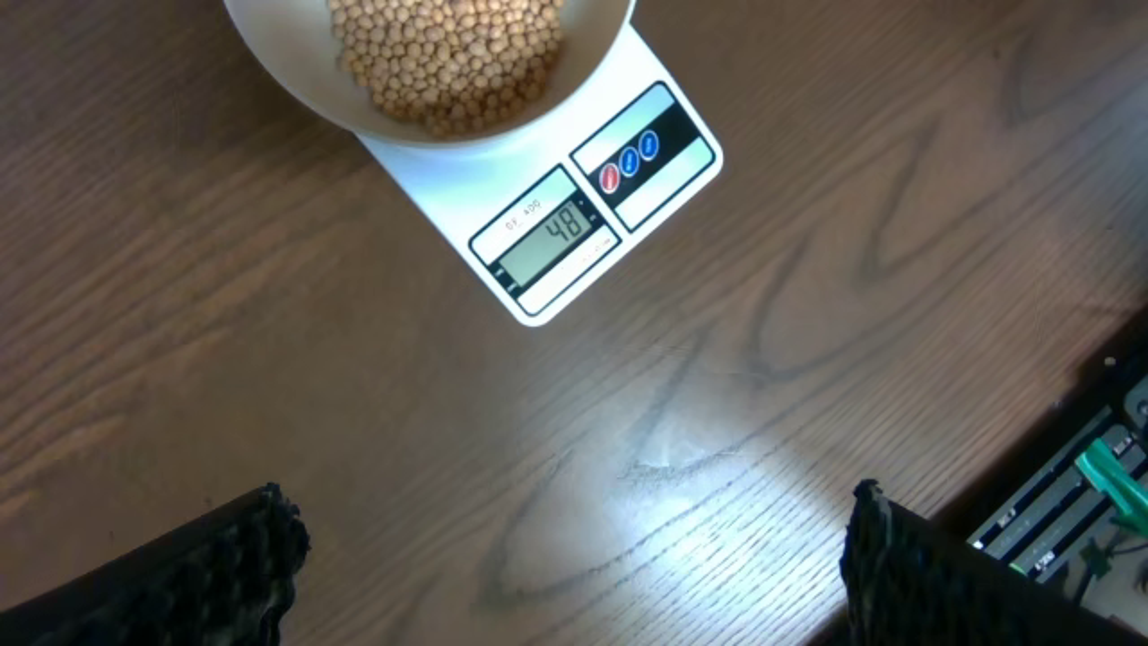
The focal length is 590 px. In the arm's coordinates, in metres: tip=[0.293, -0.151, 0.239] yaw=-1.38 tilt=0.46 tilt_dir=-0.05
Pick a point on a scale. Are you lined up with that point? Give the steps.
Scale: at (668, 176)
Where the gripper would land: (527, 377)
Error right in the image ≈ 0.077 m
Error up in the image ≈ 0.114 m
Image right, in the arm's axes = (cos(yaw), sin(yaw)) = (cos(-1.38), sin(-1.38)) = (0.190, -0.982)
Image up, in the arm's axes = (-sin(yaw), cos(yaw)) = (0.982, 0.190)
Move = error right × image right + error up × image up = 0.077 × (0.190, -0.982) + 0.114 × (0.982, 0.190) = (0.127, -0.054) m
New position = tip + move = (0.293, -0.151) + (0.127, -0.054) = (0.420, -0.205) m
Length of the move = √(0.127² + (-0.054)²) = 0.138 m
Lined up (within 0.02 m)? 0.138 ≥ 0.02, so no
